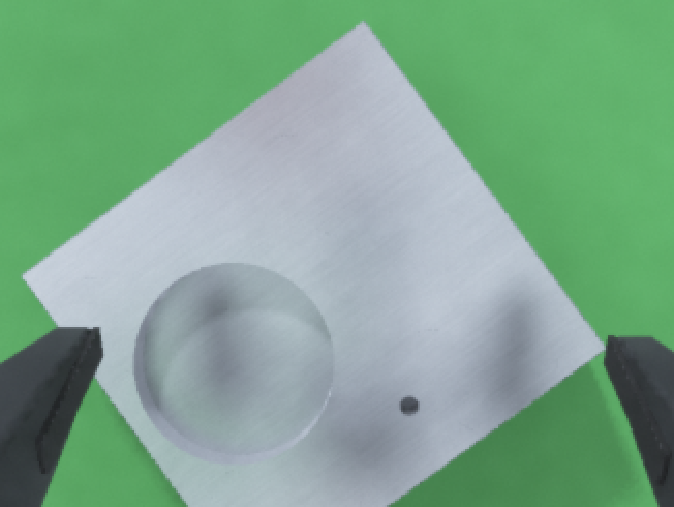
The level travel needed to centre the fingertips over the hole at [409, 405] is 1.0 in.
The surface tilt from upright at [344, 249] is 90 deg.
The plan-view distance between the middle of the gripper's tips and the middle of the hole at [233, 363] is 1.3 in.
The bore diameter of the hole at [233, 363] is 1.9 in.
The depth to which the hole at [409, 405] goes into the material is 0.3 in.
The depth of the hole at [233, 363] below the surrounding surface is 0.3 in.
